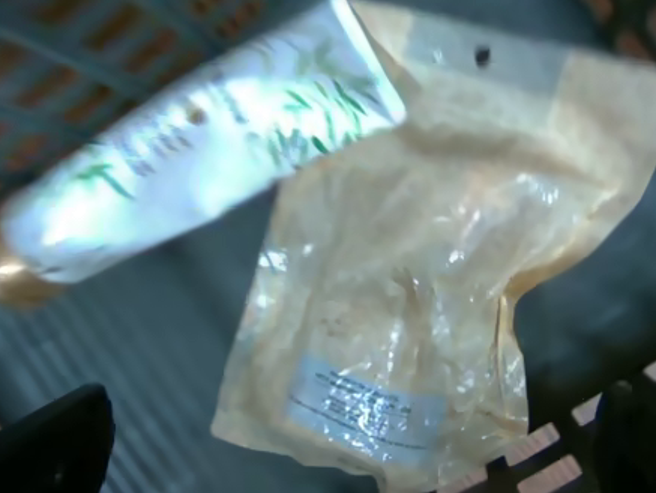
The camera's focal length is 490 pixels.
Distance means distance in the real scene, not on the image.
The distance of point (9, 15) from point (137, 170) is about 0.078 meters.
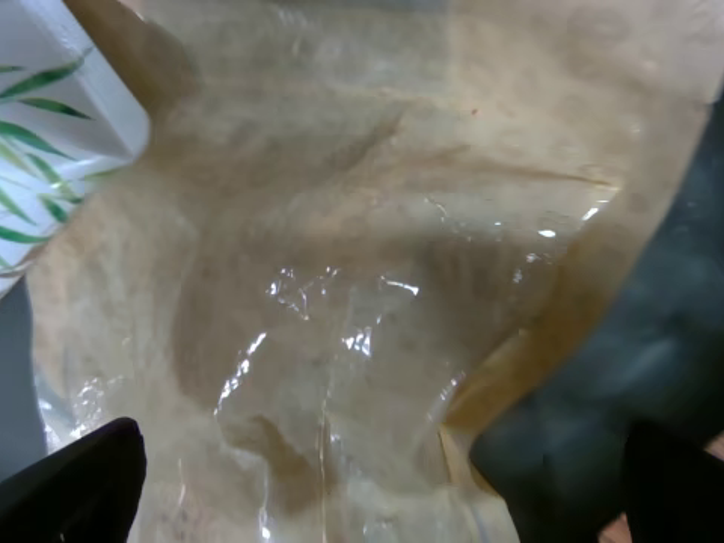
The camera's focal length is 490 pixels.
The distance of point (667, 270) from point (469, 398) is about 0.064 meters.
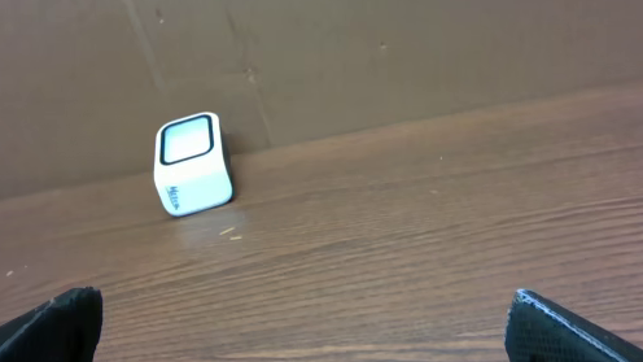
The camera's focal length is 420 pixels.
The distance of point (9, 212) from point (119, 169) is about 0.194 meters.
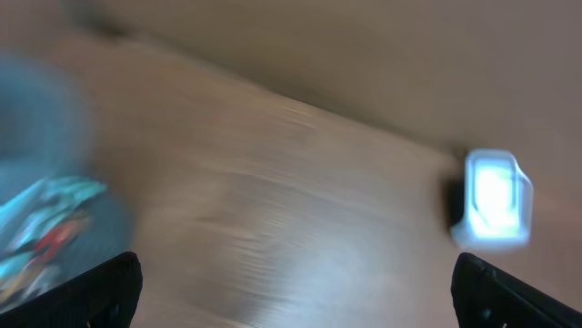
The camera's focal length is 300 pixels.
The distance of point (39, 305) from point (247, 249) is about 0.395 meters.
